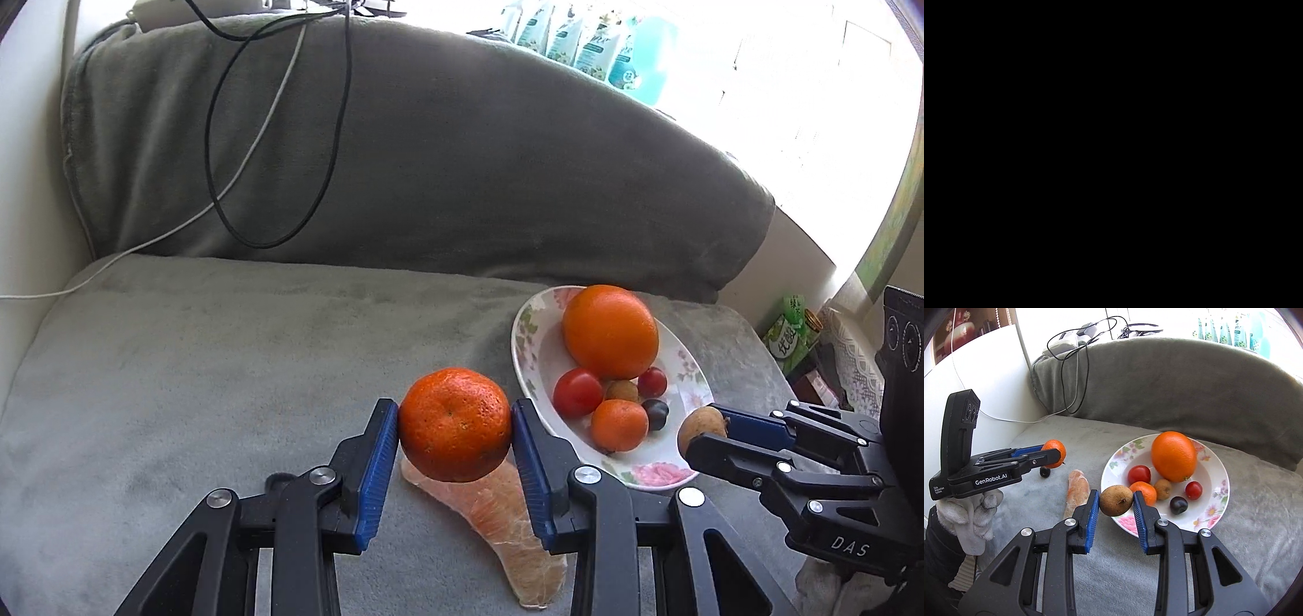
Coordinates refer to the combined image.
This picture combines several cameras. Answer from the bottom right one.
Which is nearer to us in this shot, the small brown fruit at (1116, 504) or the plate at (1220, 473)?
The small brown fruit.
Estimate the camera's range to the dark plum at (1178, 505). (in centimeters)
15.9 cm.
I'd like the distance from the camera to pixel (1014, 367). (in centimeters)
32.2 cm.
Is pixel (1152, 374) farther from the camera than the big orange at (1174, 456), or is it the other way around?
Pixel (1152, 374).
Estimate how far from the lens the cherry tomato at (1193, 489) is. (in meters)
0.167 m.
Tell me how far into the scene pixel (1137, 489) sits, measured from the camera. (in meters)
0.168 m.
